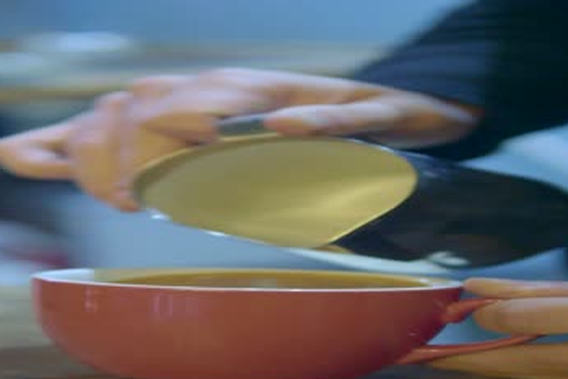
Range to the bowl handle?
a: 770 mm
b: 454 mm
b
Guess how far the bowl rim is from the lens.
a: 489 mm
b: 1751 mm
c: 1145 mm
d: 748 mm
a
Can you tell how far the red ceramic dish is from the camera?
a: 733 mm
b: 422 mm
b
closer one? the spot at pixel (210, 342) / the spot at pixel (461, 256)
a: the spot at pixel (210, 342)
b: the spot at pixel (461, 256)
a
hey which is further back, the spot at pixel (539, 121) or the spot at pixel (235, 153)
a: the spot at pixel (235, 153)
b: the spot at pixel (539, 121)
b
